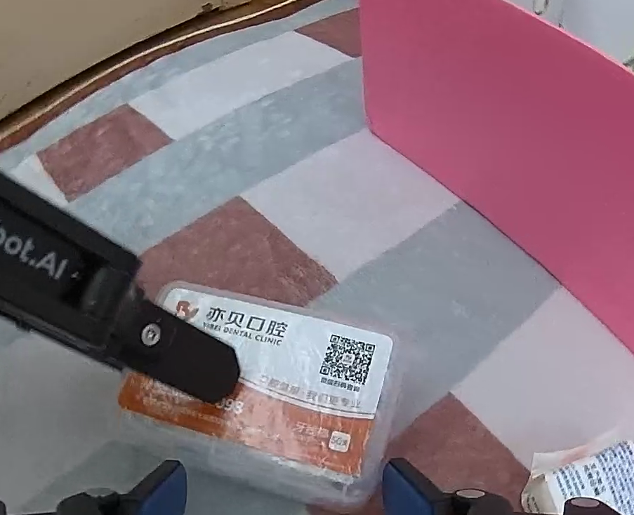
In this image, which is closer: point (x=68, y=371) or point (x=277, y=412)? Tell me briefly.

Point (x=277, y=412) is nearer the lens.

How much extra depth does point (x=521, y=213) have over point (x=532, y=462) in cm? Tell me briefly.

Approximately 5 centimetres.

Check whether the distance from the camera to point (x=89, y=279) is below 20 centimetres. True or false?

True.

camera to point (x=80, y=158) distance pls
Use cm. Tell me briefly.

About 28 centimetres.

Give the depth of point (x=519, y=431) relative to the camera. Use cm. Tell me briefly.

Looks like 17 centimetres.

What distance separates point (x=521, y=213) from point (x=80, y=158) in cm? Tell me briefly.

About 24 centimetres, straight-line.

